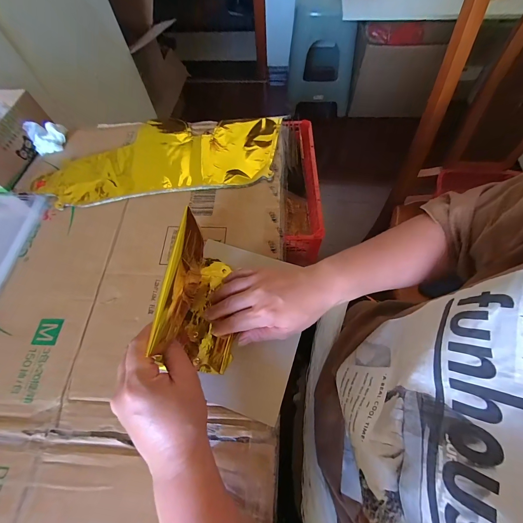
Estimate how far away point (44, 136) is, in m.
0.479
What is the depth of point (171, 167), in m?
0.470
